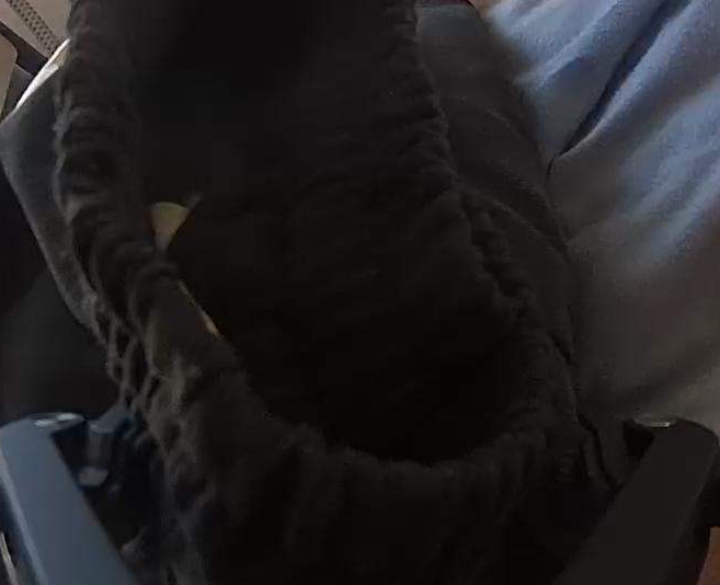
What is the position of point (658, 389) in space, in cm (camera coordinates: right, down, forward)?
(6.8, 2.3, 17.7)

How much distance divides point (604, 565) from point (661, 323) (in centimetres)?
12.6

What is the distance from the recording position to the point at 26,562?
2.65 inches

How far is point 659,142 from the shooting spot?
202mm

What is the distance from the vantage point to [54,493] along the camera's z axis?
7.8 cm

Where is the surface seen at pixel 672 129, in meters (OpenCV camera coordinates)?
(0.082, -0.041, 0.200)

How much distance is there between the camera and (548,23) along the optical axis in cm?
24.9

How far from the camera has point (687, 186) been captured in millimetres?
189

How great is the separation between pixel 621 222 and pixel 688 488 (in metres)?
0.133

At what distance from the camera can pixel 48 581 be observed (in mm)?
64

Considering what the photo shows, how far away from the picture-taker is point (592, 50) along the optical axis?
0.228 meters

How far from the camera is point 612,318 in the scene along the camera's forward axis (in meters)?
0.194
